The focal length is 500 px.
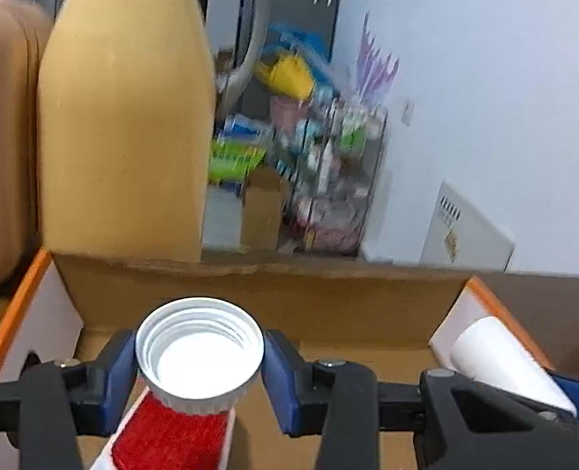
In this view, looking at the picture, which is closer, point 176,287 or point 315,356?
point 176,287

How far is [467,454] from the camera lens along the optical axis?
0.227ft

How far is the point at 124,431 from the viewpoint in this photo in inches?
8.01

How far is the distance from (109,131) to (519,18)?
1.178 metres

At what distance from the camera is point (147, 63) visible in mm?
310

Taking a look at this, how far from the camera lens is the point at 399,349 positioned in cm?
40.4

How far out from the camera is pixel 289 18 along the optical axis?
8.859 feet

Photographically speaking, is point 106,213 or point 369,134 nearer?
point 106,213

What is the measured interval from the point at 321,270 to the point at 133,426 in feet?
0.627

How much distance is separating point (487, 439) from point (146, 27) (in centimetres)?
31.5

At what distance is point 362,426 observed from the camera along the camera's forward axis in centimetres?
8.3

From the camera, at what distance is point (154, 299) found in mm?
344

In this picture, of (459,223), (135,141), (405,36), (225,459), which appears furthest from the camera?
(405,36)

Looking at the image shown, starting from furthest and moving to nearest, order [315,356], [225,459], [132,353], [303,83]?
[303,83], [315,356], [225,459], [132,353]

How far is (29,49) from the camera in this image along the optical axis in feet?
1.019

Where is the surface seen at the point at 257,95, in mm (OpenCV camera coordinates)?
(-174, -824, 2878)

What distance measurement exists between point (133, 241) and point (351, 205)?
5.941 feet

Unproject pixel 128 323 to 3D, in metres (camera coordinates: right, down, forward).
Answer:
(-0.117, 0.066, 0.350)

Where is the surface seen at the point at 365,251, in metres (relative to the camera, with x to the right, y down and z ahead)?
(0.326, 0.068, 2.104)

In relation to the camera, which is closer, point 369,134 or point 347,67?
point 369,134

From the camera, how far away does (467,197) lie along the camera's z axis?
1.363m

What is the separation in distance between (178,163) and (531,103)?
3.380 feet

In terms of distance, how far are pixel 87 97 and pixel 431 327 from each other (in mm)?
320
